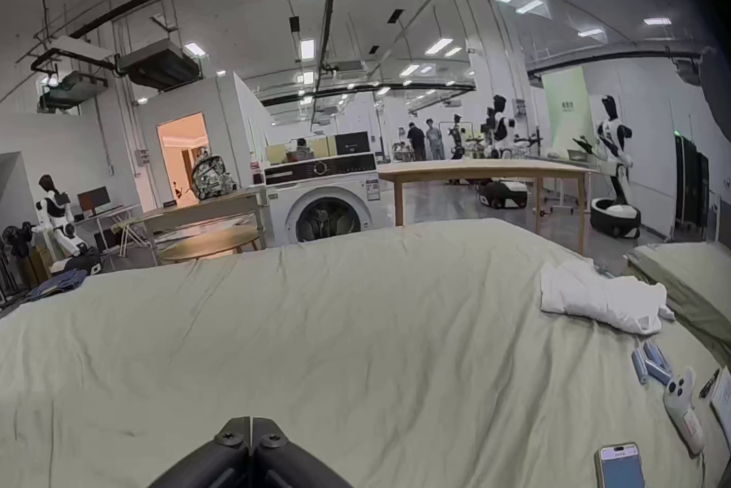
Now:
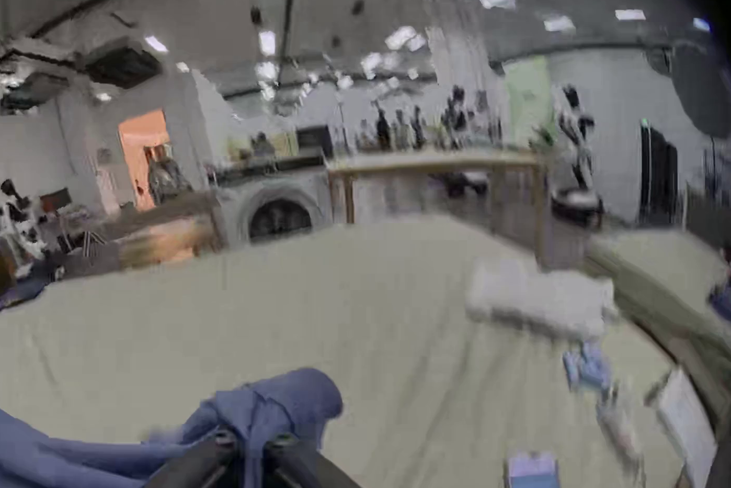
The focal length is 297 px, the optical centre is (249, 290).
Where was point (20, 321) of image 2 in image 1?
[57, 311]
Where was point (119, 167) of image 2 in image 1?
[158, 169]
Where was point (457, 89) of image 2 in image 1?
[498, 98]
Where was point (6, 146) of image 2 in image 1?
[45, 144]
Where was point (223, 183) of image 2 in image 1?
[270, 181]
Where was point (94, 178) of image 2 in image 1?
[133, 179]
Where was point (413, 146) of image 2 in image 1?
[453, 155]
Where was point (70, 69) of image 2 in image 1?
[110, 71]
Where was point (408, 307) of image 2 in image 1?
[483, 303]
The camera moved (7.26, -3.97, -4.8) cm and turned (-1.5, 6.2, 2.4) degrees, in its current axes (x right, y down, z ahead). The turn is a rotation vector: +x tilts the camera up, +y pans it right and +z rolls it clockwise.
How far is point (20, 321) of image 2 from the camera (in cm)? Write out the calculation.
Same point in image 1: (57, 311)
Lens distortion: too large to triangulate
Depth ≈ 87.0 cm
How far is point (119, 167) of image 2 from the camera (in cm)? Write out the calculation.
Same point in image 1: (158, 169)
Lens distortion: too large to triangulate
Depth ≈ 603.8 cm
